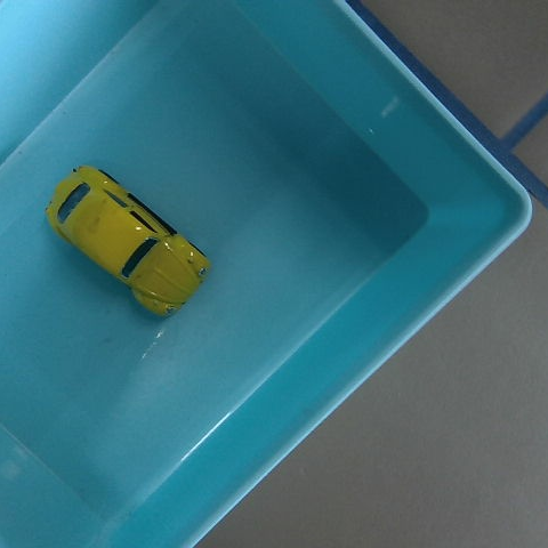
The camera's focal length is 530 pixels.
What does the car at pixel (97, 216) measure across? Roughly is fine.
0.05 meters
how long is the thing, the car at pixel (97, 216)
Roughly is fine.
0.11 meters
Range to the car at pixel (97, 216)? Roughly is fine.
0.31 meters
